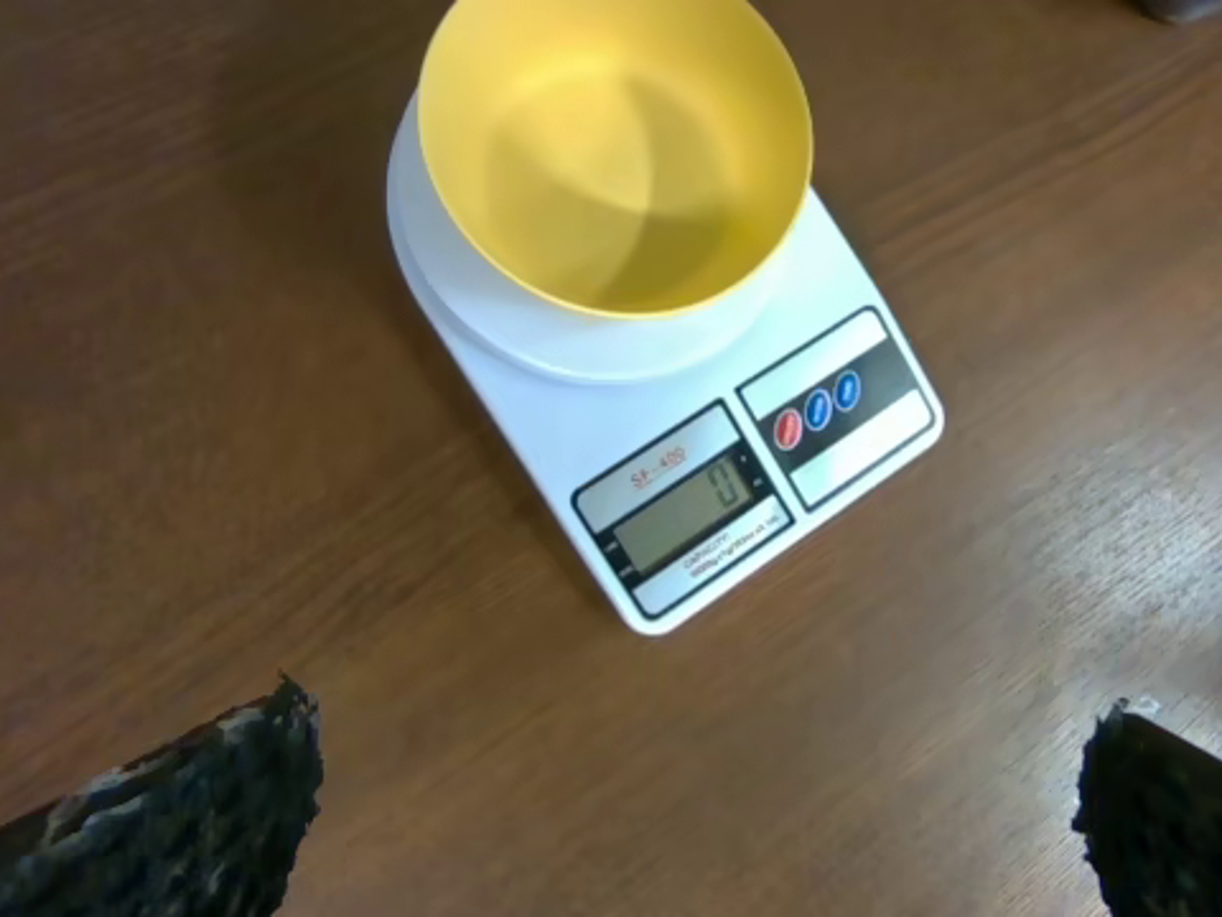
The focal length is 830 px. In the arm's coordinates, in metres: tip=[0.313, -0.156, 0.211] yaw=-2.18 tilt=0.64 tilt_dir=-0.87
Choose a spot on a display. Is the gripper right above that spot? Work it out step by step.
Display: pixel (688, 497)
Spot straight below the gripper: (598, 637)
Gap right in the image ≈ 0.030 m
Gap up in the image ≈ 0.051 m
Image right, in the arm's axes = (cos(yaw), sin(yaw)) = (cos(-2.18), sin(-2.18)) = (-0.572, -0.820)
Image up, in the arm's axes = (-sin(yaw), cos(yaw)) = (0.820, -0.572)
Move = gap right * image right + gap up * image up = 0.030 * (-0.572, -0.820) + 0.051 * (0.820, -0.572) = (0.025, -0.054) m
Goal = tip + move = (0.313, -0.156) + (0.025, -0.054) = (0.338, -0.210) m
Length of the move = sqrt(0.025^2 + (-0.054)^2) = 0.060 m
Lined up (within 0.02 m)? 0.060 >= 0.02, so no
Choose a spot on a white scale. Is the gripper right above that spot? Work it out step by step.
White scale: pixel (739, 485)
Spot straight below the gripper: (598, 637)
Gap right in the image ≈ 0.050 m
Gap up in the image ≈ 0.057 m
Image right, in the arm's axes = (cos(yaw), sin(yaw)) = (cos(-2.18), sin(-2.18)) = (-0.572, -0.820)
Image up, in the arm's axes = (-sin(yaw), cos(yaw)) = (0.820, -0.572)
Move = gap right * image right + gap up * image up = 0.050 * (-0.572, -0.820) + 0.057 * (0.820, -0.572) = (0.018, -0.074) m
Goal = tip + move = (0.313, -0.156) + (0.018, -0.074) = (0.331, -0.230) m
Length of the move = sqrt(0.018^2 + (-0.074)^2) = 0.076 m
Lined up (within 0.02 m)? 0.076 >= 0.02, so no
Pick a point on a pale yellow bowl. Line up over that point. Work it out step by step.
Pale yellow bowl: pixel (614, 154)
Spot straight below the gripper: (598, 637)
Gap right in the image ≈ -0.002 m
Gap up in the image ≈ 0.169 m
Image right, in the arm's axes = (cos(yaw), sin(yaw)) = (cos(-2.18), sin(-2.18)) = (-0.572, -0.820)
Image up, in the arm's axes = (-sin(yaw), cos(yaw)) = (0.820, -0.572)
Move = gap right * image right + gap up * image up = -0.002 * (-0.572, -0.820) + 0.169 * (0.820, -0.572) = (0.140, -0.095) m
Goal = tip + move = (0.313, -0.156) + (0.140, -0.095) = (0.453, -0.251) m
Length of the move = sqrt(0.140^2 + (-0.095)^2) = 0.169 m
Lined up before the move (within 0.02 m)? 0.169 >= 0.02, so no
